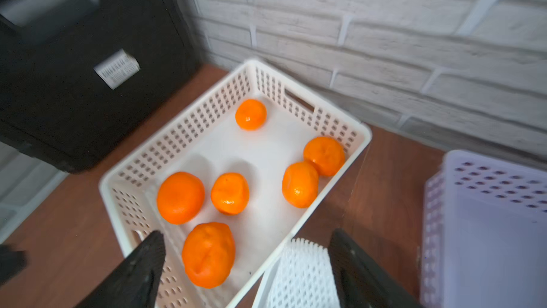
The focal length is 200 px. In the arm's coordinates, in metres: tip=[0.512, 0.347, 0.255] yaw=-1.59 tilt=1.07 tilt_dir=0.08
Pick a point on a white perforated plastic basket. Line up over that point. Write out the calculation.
White perforated plastic basket: pixel (356, 132)
Where the gripper would land: (273, 259)
Gap right in the picture ≈ 0.128 m
Gap up in the picture ≈ 0.150 m
Picture right, in the arm's axes = (cos(yaw), sin(yaw)) = (cos(-1.59), sin(-1.59)) = (-0.019, -1.000)
Picture up, in the arm's axes = (-sin(yaw), cos(yaw)) = (1.000, -0.019)
Move = gap right · picture right + gap up · picture up = 0.128 · (-0.019, -1.000) + 0.150 · (1.000, -0.019) = (0.148, -0.131) m
Target = tip + move = (0.512, 0.347) + (0.148, -0.131) = (0.660, 0.216) m
Length of the move = √(0.148² + (-0.131)²) = 0.198 m
Lined up before the move (within 0.02 m)? 0.198 ≥ 0.02, so no
